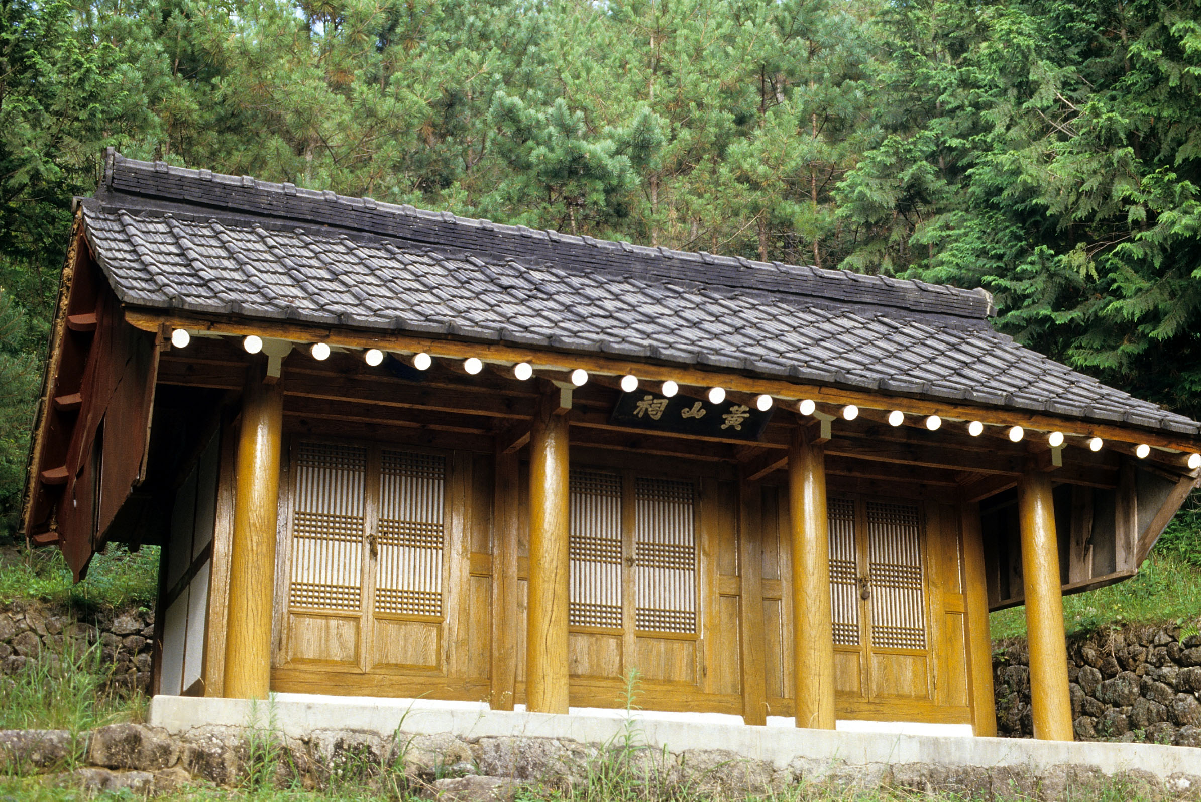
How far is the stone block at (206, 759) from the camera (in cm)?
630.1
